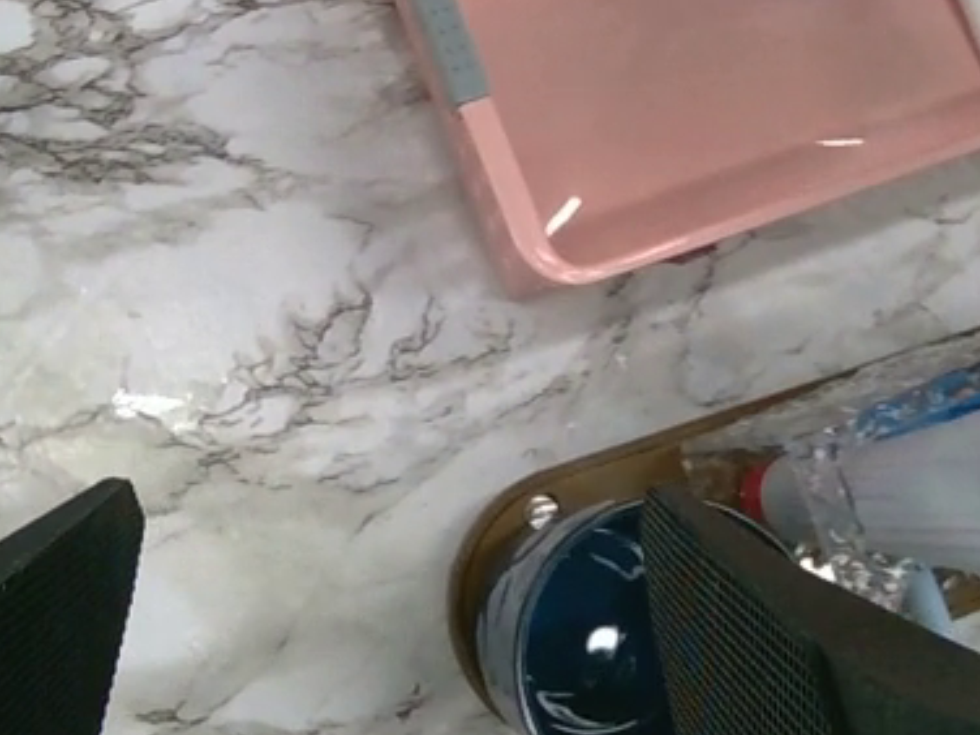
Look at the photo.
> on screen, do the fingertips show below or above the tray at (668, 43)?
below
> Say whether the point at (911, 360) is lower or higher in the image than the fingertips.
higher
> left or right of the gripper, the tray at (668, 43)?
right
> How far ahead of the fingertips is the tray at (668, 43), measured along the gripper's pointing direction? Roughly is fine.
288mm
